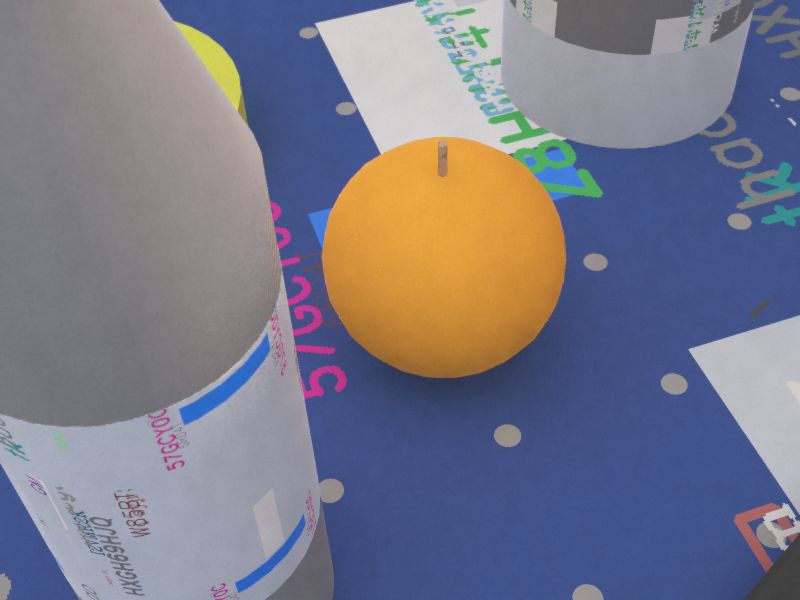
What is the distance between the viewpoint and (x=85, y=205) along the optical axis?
0.14m

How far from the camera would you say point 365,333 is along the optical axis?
11.43 inches

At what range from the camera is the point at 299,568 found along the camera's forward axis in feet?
0.78

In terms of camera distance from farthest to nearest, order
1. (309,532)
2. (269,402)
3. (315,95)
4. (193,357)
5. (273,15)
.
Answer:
(273,15) → (315,95) → (309,532) → (269,402) → (193,357)

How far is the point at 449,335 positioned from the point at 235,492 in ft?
0.32

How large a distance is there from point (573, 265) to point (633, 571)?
10.8 centimetres

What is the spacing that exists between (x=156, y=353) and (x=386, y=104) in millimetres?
257

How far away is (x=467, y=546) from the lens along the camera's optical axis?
281mm

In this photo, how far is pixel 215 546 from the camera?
20.5 cm

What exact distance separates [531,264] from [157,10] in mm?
149

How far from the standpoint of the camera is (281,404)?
19.9 centimetres

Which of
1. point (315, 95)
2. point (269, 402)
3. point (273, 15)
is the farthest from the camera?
point (273, 15)

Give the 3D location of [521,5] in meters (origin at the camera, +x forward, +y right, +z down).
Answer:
(0.367, 0.041, -0.100)

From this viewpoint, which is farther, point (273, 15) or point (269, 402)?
point (273, 15)

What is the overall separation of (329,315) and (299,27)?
0.514 feet

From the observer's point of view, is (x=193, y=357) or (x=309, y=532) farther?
(x=309, y=532)

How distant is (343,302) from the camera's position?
0.29 meters

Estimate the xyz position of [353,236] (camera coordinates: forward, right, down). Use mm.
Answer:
(283, -12, -17)

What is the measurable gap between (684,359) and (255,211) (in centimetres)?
18.8

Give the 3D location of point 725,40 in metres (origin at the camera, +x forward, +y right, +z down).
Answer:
(0.360, 0.109, -0.087)

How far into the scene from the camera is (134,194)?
14.8 cm

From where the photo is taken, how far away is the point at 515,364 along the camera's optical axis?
0.32 m

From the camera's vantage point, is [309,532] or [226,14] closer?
[309,532]
